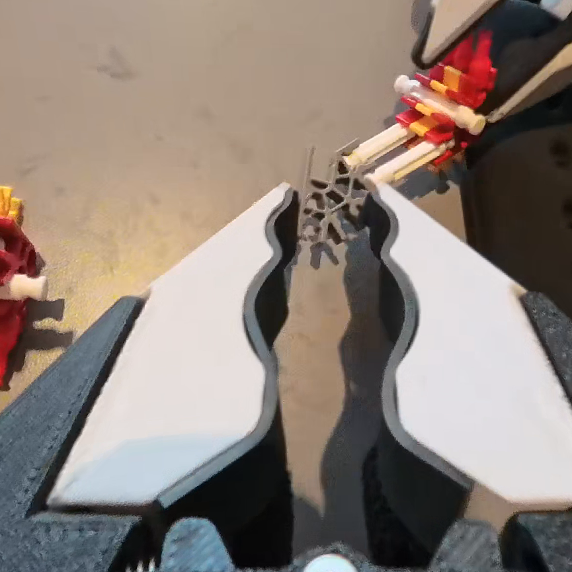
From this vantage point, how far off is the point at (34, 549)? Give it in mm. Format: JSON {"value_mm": 64}
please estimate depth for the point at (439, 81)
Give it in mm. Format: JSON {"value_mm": 153}
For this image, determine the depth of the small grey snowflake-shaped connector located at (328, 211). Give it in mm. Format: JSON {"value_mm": 154}
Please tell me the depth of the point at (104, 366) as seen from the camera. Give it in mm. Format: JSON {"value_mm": 85}
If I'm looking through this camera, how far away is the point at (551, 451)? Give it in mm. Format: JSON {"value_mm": 66}
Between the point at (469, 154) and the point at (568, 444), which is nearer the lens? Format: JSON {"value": "point at (568, 444)"}
